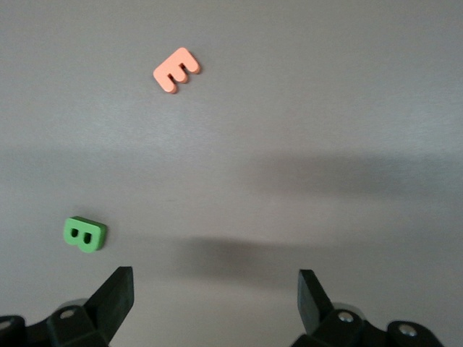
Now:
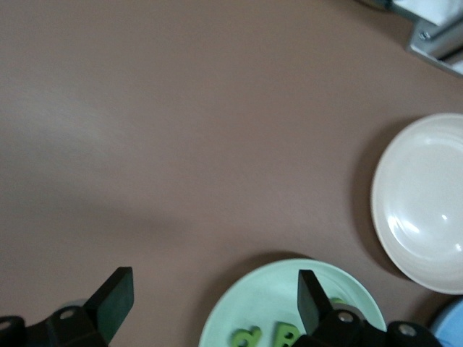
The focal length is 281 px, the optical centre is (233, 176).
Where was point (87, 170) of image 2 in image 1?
[437, 149]
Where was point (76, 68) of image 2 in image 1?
[374, 17]
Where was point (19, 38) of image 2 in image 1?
[290, 10]
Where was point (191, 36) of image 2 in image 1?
out of view
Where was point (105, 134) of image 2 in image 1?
[447, 92]
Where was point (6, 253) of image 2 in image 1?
[372, 277]
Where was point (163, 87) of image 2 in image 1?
out of view
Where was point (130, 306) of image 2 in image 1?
on the gripper
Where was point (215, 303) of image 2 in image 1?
out of view
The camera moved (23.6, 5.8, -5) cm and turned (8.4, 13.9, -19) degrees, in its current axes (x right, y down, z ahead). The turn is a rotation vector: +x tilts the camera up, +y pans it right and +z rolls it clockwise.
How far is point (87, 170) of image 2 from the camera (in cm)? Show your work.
In image 1: (437, 149)
Lens distortion: small
Without the rotation = (437, 149) rotated by (-8.4, -13.9, 19) degrees = (341, 240)
Disparity in x = 341 − 87 = 254 px
Pixels from centre = 341 − 233 = 108 px
Depth = (focal length × move right − pixels from centre × move ahead) ÷ disparity = (281 × 23.6 − 108 × (-5)) ÷ 254 = (6631.6 − (-540)) ÷ 254 = 7171.6 ÷ 254 = 28.2 cm
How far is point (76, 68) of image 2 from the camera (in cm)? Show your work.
In image 1: (374, 17)
Lens distortion: small
Without the rotation = (374, 17) rotated by (-8.4, -13.9, 19) degrees = (323, 114)
Disparity in x = 323 − 76 = 247 px
Pixels from centre = 323 − 233 = 90 px
Depth = (focal length × move right − pixels from centre × move ahead) ÷ disparity = (281 × 23.6 − 90 × (-5)) ÷ 247 = (6631.6 − (-450)) ÷ 247 = 7081.6 ÷ 247 = 28.7 cm
